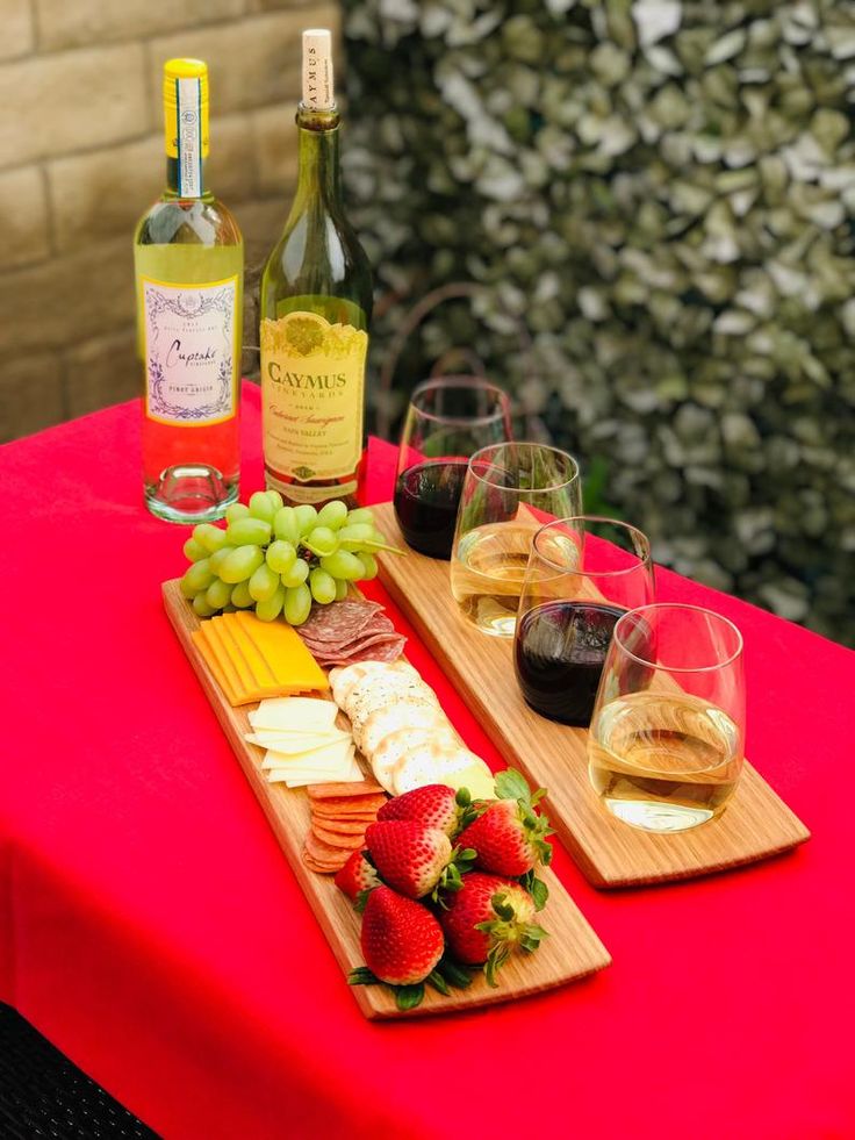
The range from the camera to the green grape bunch near [280, 558] is 1233 millimetres.
The stemless wine glass near [669, 718] is approximately 77 millimetres in width.
Judging from the image, the glass of red wine near [576, 610] is about 112 millimetres long.
The estimated depth of the stemless wine glass near [669, 718] from the camera is 1098 millimetres.
Lengthwise, the stemless wine glass near [669, 718] comes in at around 116 millimetres.
